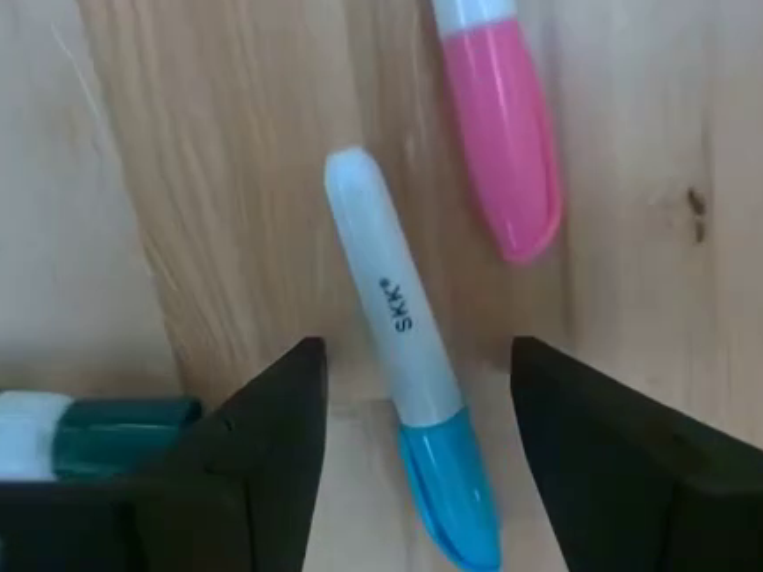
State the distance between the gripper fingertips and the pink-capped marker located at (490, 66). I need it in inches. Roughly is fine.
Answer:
Approximately 2 inches.
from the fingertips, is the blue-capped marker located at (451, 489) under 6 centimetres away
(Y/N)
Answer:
Y.
